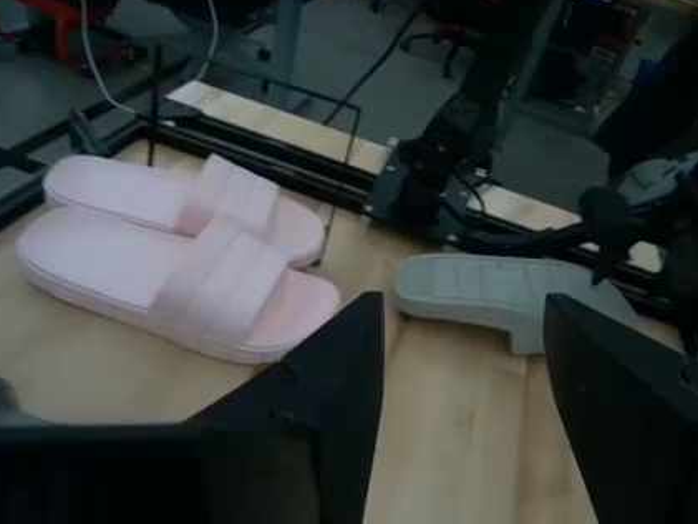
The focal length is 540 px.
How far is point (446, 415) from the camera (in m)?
0.481
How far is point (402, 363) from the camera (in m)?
0.514
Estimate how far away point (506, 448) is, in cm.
47.1
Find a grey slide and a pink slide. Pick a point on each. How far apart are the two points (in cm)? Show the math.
Grey slide: at (466, 289), depth ≈ 55.2 cm
Pink slide: at (171, 201), depth ≈ 48.8 cm
Offset in the image plane ≈ 28.8 cm
Depth offset = 55.2 - 48.8 = 6.4 cm
Total distance = √(offset in the image plane² + depth offset²) = √(28.8² + 6.4²) = 29.5 cm
